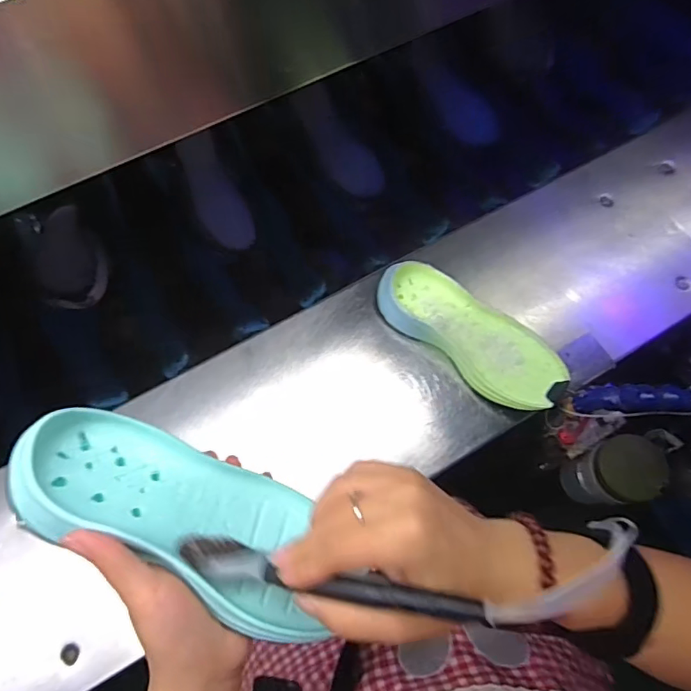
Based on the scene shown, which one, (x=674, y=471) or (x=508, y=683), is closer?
(x=508, y=683)

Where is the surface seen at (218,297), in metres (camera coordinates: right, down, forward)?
(-0.168, -0.063, 0.674)

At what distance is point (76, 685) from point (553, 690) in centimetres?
43.0

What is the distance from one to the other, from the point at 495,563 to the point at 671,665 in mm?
130

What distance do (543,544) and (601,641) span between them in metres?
0.071

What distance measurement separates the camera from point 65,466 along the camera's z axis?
0.287 metres

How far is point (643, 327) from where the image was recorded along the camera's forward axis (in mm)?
611

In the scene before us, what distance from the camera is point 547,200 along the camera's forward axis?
676 millimetres

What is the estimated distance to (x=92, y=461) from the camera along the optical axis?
0.974 ft

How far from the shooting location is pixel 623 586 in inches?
10.84

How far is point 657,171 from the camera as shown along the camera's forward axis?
2.312ft

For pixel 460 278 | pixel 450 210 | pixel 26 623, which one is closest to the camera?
pixel 26 623

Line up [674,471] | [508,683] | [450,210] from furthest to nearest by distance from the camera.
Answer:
[674,471], [450,210], [508,683]

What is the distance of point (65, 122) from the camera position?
436 mm

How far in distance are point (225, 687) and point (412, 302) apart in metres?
0.408

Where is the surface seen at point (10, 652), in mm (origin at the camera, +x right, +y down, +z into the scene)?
(-319, 292, 486)

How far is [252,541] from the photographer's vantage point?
1.045 feet

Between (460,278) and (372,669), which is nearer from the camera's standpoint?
(372,669)

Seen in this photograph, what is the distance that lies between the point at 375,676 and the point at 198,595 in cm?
19.8

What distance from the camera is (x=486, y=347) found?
57.3 centimetres

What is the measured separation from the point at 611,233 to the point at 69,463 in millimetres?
666

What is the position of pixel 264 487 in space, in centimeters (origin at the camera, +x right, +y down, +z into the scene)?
(-5.4, 9.5, 34.1)

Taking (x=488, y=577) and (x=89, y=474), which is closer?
(x=488, y=577)
